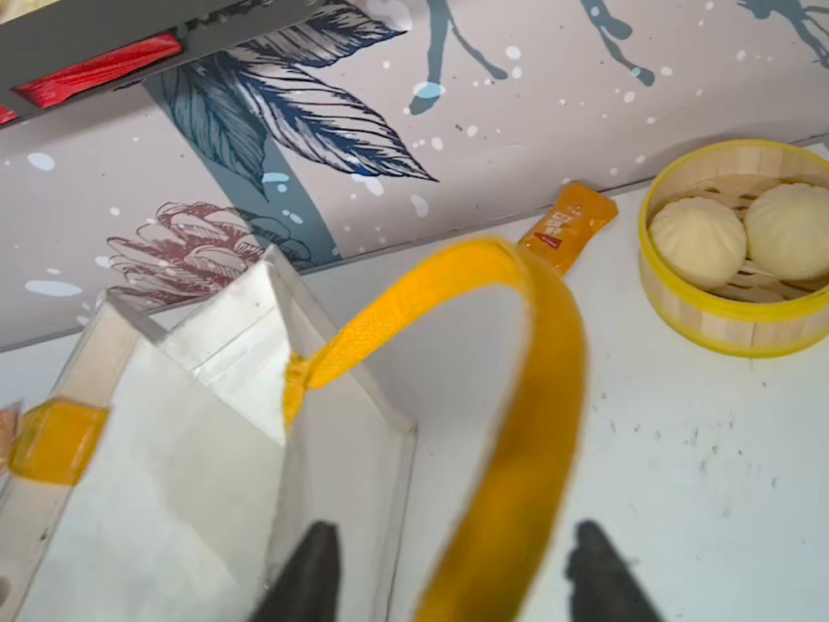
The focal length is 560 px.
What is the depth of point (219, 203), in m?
0.651
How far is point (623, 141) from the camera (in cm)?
60.8
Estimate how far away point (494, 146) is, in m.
0.610
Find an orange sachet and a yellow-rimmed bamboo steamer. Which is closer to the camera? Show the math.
Orange sachet: pixel (567, 226), depth ≈ 56.0 cm
Yellow-rimmed bamboo steamer: pixel (754, 332), depth ≈ 41.9 cm
Compare the depths: 41.9 < 56.0
Closer to the camera: yellow-rimmed bamboo steamer
